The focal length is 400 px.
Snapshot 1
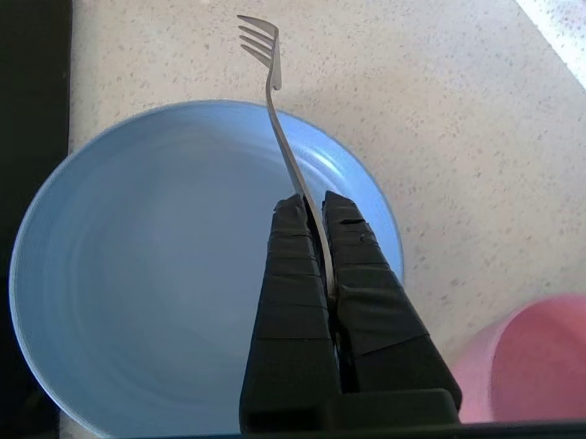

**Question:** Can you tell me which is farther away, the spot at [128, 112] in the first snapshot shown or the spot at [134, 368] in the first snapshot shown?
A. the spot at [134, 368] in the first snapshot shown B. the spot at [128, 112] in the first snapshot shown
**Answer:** B

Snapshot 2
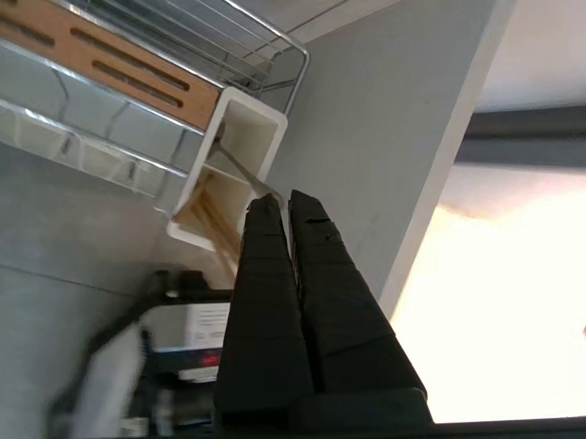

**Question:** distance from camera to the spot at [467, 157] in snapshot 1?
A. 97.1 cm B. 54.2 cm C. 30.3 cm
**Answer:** C

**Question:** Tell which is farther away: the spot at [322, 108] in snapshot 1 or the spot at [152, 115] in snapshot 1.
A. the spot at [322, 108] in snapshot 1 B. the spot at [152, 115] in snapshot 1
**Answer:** A

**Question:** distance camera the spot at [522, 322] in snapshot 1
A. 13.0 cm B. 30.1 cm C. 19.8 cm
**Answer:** C

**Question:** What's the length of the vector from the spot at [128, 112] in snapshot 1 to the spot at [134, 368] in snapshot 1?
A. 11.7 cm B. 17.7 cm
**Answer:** B

